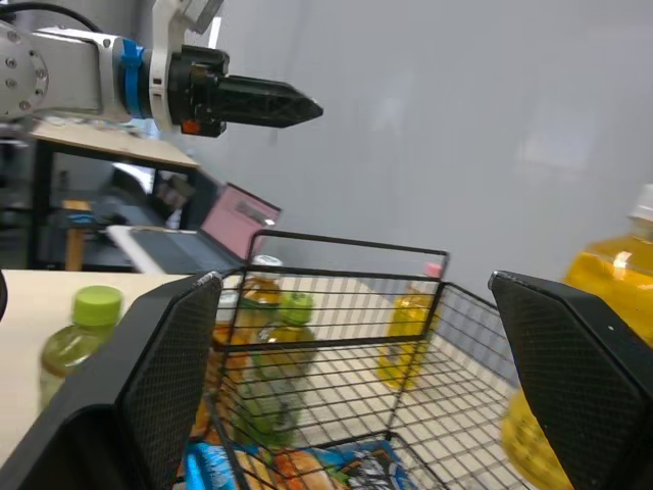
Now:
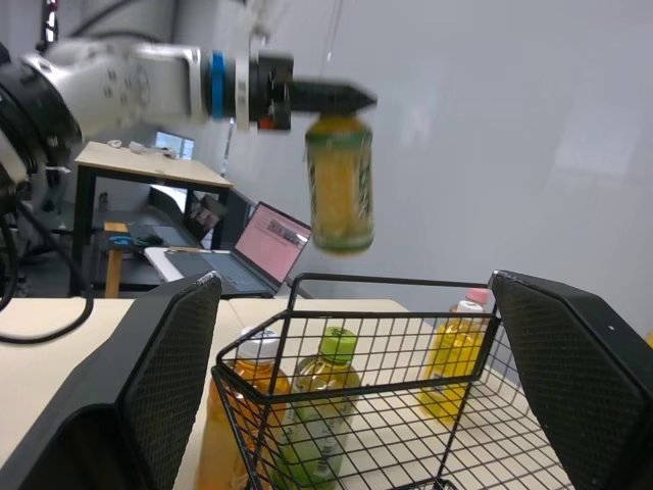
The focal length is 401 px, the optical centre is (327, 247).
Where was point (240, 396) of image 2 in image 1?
hidden
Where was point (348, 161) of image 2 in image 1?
moved
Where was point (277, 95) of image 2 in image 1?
moved
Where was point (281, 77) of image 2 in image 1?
moved
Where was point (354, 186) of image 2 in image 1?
moved
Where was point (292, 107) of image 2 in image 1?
moved
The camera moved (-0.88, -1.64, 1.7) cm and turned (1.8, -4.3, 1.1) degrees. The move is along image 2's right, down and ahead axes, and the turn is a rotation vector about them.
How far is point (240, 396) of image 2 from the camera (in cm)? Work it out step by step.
Match in image 1: hidden, so can't triangulate
Depth: about 24.5 cm
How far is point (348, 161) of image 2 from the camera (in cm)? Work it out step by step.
Match in image 1: it moved, so can't triangulate
Depth: about 31.6 cm
